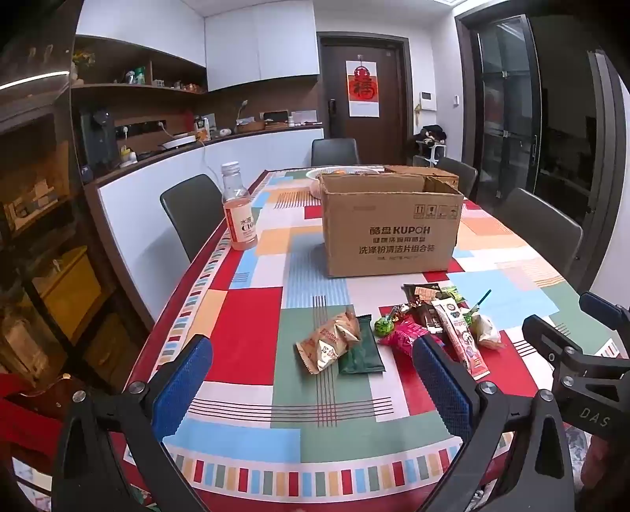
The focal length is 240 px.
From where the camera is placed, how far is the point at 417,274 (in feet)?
1.343

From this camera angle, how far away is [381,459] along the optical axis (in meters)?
0.170

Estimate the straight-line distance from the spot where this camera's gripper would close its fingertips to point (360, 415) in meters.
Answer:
0.155

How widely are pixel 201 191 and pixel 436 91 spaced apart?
2517mm

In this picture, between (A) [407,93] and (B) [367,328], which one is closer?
(B) [367,328]

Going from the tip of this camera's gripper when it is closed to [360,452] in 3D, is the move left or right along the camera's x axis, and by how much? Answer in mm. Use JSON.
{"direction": "right", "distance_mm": 47}

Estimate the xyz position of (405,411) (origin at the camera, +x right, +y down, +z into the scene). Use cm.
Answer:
(9.9, 15.3, 21.1)

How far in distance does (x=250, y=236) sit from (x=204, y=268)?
122mm

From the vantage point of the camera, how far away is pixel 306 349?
0.931 ft

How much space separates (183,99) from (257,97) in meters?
0.731

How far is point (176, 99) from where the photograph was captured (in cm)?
151.4

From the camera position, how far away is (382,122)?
2225 millimetres

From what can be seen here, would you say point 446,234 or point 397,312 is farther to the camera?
point 446,234

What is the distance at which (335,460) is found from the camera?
0.175 meters

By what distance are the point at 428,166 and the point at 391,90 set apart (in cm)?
95.4

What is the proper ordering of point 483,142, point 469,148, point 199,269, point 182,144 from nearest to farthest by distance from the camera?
1. point 199,269
2. point 182,144
3. point 483,142
4. point 469,148

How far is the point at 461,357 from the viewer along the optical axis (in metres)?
0.243

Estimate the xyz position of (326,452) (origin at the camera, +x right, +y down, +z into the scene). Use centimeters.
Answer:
(1.3, 17.8, 18.4)

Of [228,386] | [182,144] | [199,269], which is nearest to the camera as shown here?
[228,386]

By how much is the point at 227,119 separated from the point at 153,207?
158.8 cm

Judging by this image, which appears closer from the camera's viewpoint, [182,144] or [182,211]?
[182,211]

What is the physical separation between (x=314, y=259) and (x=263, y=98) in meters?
2.230

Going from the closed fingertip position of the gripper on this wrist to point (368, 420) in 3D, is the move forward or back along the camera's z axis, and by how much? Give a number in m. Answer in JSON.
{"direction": "forward", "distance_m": 0.079}

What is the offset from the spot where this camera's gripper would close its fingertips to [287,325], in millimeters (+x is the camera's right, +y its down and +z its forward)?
(-36, 46, 205)

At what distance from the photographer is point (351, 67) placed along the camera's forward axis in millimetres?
1879

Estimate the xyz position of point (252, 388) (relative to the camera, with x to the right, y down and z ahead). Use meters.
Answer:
(-0.070, 0.139, 0.251)

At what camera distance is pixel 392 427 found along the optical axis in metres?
0.198
